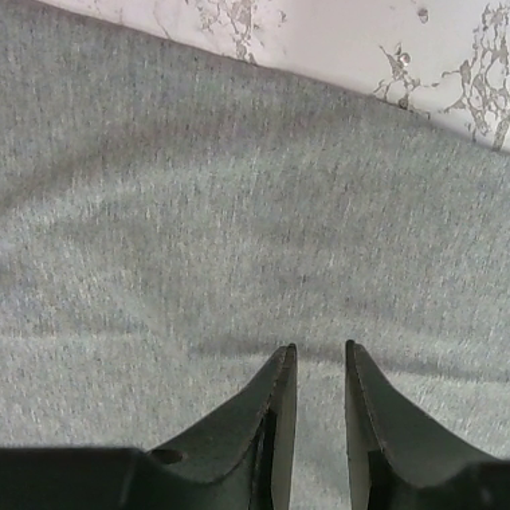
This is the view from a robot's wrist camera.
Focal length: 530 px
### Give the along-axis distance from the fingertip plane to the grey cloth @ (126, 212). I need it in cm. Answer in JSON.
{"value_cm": 8.2}

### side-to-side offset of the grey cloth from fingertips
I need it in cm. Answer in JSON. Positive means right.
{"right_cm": -8.0}

